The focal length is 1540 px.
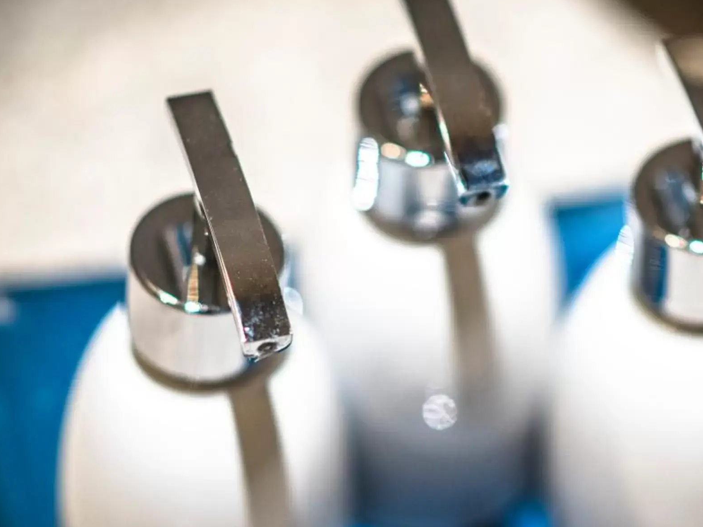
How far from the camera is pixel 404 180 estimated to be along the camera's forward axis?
39 cm

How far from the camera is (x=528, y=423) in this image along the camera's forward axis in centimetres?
44

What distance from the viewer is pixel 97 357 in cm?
39

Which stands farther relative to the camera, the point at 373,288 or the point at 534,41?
the point at 534,41

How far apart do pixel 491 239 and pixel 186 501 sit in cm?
10

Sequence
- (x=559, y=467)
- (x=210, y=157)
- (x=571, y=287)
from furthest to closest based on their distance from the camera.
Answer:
1. (x=571, y=287)
2. (x=559, y=467)
3. (x=210, y=157)

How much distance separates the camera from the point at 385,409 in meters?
0.42

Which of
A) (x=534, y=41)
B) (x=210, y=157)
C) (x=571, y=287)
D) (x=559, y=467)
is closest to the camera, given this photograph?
(x=210, y=157)

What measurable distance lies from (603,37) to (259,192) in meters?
0.16

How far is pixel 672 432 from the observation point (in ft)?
1.25

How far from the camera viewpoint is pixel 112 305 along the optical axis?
1.74 ft

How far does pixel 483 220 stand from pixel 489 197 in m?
0.05

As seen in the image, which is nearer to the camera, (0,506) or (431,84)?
(431,84)

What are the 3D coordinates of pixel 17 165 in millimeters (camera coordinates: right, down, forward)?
(-134, -39, 634)

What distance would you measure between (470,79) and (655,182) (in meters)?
0.05

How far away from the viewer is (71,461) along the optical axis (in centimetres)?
41

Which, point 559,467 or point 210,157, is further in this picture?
point 559,467

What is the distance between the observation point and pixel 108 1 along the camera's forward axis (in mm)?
678

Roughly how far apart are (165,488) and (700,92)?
16cm

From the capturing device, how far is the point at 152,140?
637mm

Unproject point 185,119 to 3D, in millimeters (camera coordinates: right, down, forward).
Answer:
(-38, -33, 358)

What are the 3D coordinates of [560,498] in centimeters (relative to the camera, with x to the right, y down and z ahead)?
(6, 7, 43)

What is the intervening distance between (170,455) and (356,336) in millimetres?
68
